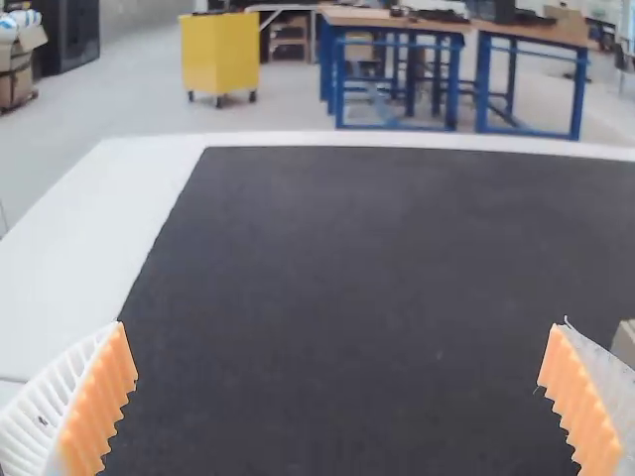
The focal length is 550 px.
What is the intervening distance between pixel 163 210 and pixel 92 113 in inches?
168.33

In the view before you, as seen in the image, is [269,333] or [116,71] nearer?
[269,333]

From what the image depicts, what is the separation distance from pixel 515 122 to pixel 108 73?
5.16m

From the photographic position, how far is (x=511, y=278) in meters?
0.56

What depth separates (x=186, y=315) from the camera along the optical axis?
48.1cm

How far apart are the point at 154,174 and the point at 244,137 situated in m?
0.23

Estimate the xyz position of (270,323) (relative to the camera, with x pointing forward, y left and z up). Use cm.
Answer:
(47.6, 6.3, -6.7)

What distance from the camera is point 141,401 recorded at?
0.38m

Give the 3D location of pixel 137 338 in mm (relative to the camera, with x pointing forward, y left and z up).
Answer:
(445, 180, -80)

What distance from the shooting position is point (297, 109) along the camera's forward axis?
4.27 meters

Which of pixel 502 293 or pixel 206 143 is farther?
pixel 206 143

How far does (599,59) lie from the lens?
658.6 centimetres

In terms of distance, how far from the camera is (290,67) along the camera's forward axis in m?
6.14

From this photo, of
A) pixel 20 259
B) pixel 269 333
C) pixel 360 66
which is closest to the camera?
pixel 269 333

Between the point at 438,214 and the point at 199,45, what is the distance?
4124mm

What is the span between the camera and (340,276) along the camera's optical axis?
21.93 inches

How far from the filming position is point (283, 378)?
41.1 centimetres

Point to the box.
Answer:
[626, 342]
